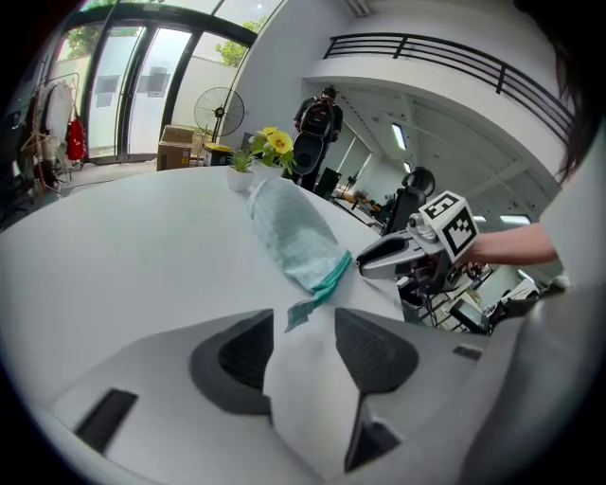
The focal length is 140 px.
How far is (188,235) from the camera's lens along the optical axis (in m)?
0.156

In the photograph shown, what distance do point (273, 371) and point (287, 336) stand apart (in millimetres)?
33

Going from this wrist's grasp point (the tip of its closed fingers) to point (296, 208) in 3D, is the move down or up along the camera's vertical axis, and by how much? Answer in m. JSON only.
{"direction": "up", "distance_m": 0.101}

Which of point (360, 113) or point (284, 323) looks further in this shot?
point (360, 113)

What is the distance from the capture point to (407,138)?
8.866 ft

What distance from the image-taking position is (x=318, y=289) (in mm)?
166

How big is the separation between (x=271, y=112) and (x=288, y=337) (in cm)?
333.8

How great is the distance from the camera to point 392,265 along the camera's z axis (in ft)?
0.646

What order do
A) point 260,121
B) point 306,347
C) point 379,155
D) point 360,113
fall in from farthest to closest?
point 379,155 → point 360,113 → point 260,121 → point 306,347

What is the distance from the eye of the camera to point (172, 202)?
18.5 cm

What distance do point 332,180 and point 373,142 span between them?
7.882 ft

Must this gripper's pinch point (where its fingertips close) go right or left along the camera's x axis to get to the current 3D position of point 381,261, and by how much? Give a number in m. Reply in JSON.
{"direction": "right", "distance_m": 0.116}

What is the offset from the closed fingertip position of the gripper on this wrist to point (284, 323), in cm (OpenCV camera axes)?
(-2.6, 2.7, 1.6)

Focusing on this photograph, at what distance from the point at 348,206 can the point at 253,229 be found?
2015 mm

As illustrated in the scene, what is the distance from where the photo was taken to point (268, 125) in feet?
7.630

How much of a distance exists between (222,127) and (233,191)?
271.0 cm

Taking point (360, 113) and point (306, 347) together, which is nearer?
point (306, 347)

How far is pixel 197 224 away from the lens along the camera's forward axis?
0.576 feet

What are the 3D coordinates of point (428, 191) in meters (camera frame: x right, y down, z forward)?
(0.694, -0.272, 0.619)

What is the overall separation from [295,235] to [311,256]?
0.124 feet

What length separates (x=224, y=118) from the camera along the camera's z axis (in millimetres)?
1785

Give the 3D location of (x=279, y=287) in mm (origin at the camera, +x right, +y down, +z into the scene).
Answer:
(-27, 54, 158)

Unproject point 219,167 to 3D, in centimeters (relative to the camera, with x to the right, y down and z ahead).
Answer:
(-27.6, -24.1, 39.7)

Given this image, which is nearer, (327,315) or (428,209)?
(327,315)

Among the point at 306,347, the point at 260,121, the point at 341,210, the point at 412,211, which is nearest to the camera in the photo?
the point at 306,347

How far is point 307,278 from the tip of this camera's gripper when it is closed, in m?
0.064

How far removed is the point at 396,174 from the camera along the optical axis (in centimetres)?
410.0
